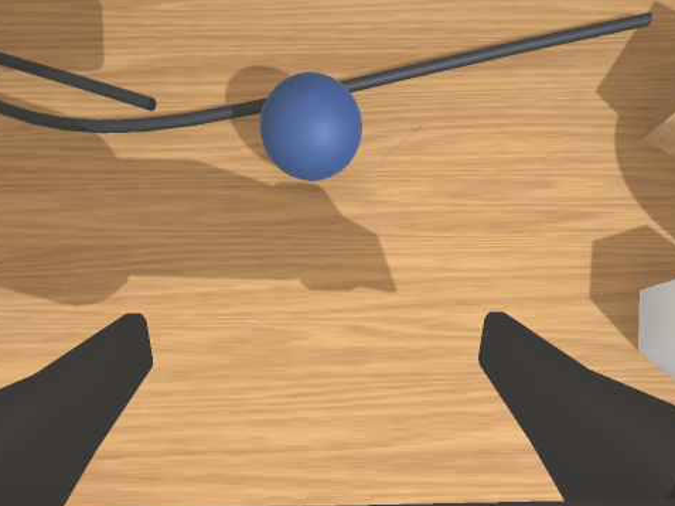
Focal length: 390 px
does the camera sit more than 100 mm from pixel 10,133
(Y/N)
Y
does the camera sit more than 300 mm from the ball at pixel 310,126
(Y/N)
N
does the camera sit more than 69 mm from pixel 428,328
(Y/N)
Y
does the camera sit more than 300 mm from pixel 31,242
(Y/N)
N
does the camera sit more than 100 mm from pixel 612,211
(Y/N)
Y
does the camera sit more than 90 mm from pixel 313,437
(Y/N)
Y
